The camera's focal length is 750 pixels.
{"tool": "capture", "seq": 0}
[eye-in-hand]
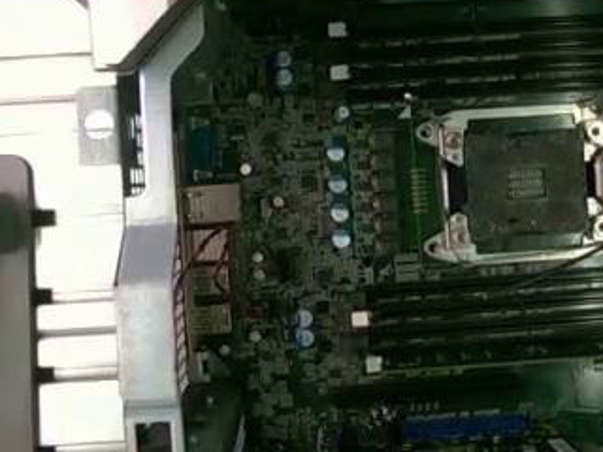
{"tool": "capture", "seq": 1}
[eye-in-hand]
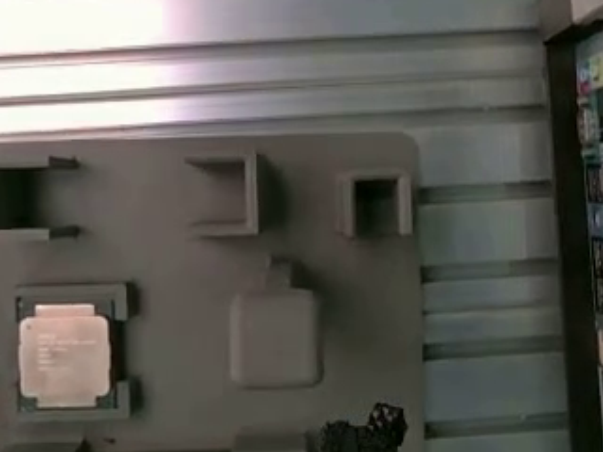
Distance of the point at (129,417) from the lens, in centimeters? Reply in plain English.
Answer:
Roughly 36.9 cm.
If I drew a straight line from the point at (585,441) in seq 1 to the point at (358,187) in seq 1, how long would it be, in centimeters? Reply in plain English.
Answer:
roughly 16.8 cm
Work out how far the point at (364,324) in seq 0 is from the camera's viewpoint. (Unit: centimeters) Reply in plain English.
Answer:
Approximately 34.9 cm.
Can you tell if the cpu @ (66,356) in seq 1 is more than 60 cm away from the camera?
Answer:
no
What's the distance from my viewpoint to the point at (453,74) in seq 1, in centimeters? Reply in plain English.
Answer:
That's 38.0 cm.
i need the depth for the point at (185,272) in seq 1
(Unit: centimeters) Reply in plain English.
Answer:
Somewhere near 37.7 cm.
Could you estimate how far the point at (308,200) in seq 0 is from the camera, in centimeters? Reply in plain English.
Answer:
Close to 36.3 cm.
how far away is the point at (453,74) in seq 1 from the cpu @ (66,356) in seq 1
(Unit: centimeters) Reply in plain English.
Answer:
About 23.7 cm, straight-line.
